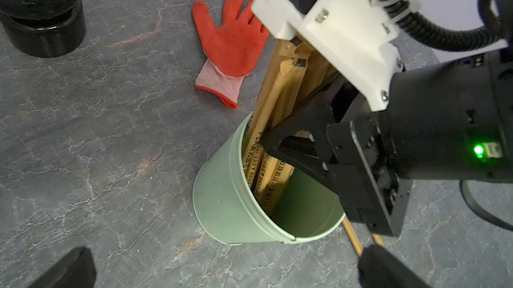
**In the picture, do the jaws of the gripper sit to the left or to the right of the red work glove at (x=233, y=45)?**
Left

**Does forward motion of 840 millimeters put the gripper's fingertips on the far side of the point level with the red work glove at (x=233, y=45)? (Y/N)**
Y

